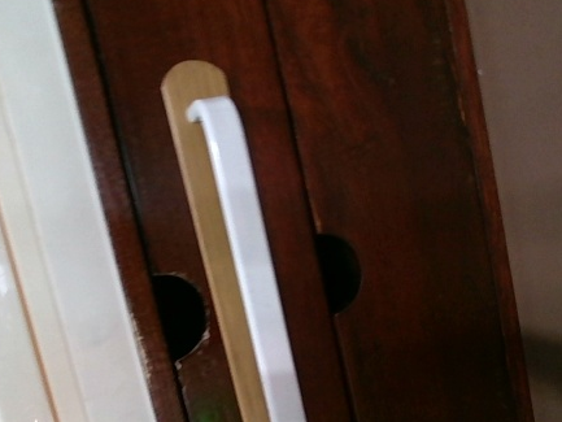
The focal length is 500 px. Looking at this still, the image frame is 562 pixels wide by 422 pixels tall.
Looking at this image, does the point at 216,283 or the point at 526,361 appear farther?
the point at 526,361

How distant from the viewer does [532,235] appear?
0.864 feet

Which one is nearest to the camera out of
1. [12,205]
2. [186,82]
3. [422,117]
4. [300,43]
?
[12,205]

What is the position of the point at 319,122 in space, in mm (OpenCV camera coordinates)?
(18, -42, 247)

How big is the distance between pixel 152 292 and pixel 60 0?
0.128m

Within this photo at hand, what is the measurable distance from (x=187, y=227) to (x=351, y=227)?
0.081 metres

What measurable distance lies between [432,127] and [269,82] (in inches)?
3.53

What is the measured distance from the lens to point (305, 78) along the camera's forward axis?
0.805 ft

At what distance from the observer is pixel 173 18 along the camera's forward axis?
0.744 feet

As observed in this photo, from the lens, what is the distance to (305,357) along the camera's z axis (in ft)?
0.793

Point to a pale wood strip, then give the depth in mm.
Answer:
(208,186), 222 mm

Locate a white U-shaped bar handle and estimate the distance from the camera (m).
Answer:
[247,277], 0.203 m

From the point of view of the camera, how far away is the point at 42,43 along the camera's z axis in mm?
211

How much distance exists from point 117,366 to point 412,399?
0.152 metres

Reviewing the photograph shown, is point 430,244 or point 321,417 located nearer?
point 321,417

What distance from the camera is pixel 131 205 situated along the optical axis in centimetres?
21.9

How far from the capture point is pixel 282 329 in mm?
206

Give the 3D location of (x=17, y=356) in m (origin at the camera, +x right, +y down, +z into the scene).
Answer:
(-0.112, 0.061, 0.203)

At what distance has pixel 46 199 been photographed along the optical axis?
209 millimetres
